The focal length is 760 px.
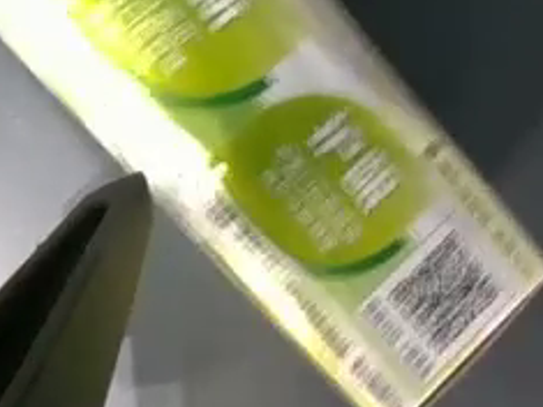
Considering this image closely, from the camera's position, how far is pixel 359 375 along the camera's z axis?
11.9cm

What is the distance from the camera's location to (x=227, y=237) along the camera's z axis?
12.0cm

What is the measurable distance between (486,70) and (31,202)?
112mm

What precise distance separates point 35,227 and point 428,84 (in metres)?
0.10

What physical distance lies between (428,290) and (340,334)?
15 millimetres

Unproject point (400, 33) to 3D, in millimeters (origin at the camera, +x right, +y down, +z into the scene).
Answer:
(32, -42, 186)

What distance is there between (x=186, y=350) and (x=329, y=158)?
0.09 metres

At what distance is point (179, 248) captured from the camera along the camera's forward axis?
0.18 m

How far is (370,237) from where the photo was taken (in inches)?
4.56

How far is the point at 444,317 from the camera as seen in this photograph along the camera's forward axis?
0.12 metres

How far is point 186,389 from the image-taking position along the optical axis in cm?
18.4

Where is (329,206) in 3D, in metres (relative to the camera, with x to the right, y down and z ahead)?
(0.009, 0.001, 0.115)

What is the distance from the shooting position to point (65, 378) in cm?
9.5

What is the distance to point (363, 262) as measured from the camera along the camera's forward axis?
0.12 metres

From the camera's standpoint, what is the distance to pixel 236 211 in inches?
4.63

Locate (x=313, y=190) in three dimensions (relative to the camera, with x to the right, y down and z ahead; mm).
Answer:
(7, -2, 115)
